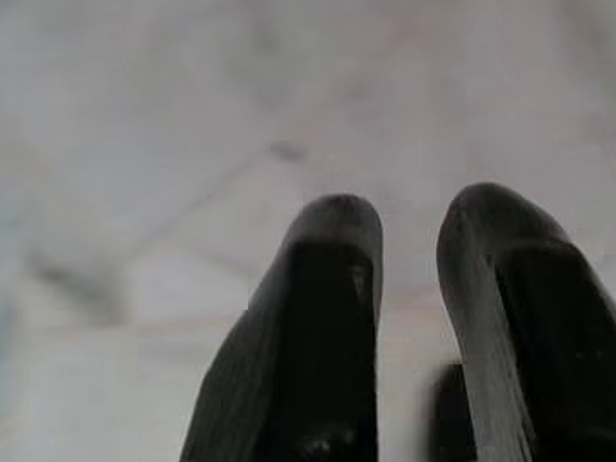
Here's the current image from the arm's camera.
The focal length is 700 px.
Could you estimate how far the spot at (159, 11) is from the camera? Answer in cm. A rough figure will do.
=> About 80 cm from the camera.
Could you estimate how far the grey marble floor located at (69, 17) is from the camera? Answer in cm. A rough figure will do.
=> About 80 cm from the camera.
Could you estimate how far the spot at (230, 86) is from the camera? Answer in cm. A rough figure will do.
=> About 78 cm from the camera.
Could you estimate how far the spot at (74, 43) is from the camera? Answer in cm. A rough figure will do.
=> About 80 cm from the camera.
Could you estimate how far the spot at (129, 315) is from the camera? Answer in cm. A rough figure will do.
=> About 76 cm from the camera.
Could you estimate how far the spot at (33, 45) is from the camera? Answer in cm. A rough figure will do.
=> About 80 cm from the camera.
